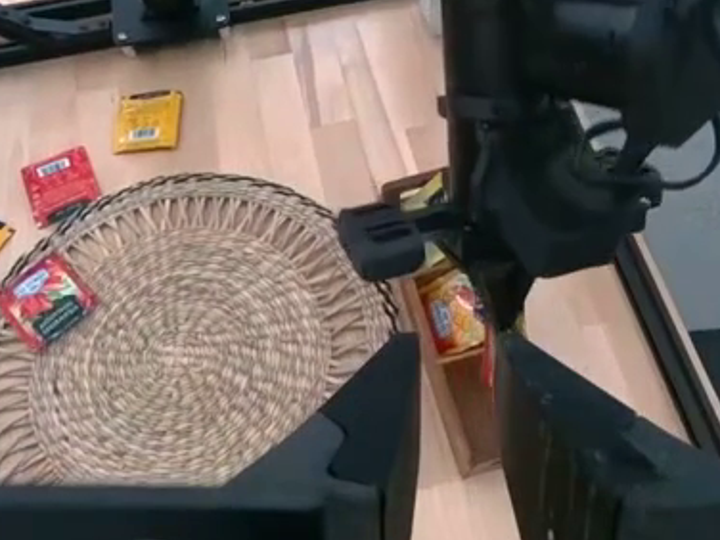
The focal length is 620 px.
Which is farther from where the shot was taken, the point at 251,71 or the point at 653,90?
the point at 251,71

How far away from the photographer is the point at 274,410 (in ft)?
1.660

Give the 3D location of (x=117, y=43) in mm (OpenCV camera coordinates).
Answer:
(-260, -245, 681)

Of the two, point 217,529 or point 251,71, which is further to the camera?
point 251,71

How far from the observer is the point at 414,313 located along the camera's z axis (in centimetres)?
49.8

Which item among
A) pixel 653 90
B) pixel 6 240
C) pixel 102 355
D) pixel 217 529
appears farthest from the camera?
pixel 6 240

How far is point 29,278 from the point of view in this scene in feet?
1.864

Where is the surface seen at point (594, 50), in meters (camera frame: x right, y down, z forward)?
(0.089, -0.083, 0.230)

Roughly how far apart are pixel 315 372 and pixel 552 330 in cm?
20.4

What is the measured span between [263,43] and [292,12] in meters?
0.055

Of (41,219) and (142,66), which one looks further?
(142,66)

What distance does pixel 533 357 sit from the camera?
96mm

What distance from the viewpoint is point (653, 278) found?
0.518m

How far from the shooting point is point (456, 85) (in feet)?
0.958

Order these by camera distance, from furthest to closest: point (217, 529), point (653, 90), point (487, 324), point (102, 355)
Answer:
point (102, 355) → point (487, 324) → point (653, 90) → point (217, 529)

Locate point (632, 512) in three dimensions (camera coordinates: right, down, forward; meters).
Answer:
(0.027, 0.024, 0.059)

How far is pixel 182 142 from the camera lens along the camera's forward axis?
639 mm

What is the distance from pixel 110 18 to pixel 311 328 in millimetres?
434

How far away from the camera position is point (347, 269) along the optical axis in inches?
21.98

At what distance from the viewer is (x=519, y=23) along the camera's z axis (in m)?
0.256

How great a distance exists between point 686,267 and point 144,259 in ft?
3.981

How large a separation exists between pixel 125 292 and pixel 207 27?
313 millimetres

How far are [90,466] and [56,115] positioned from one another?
0.374 meters
